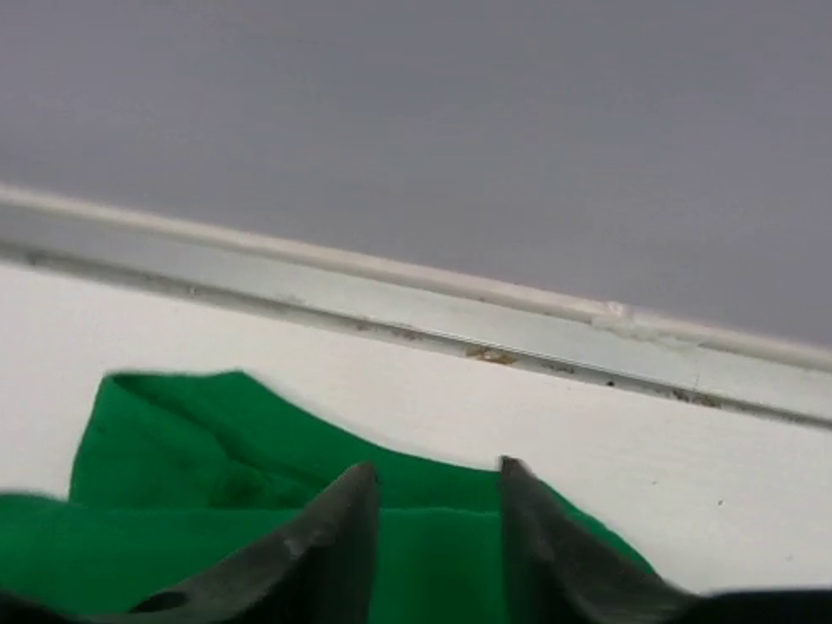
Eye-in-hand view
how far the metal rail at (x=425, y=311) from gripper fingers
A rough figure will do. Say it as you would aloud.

Sixteen centimetres

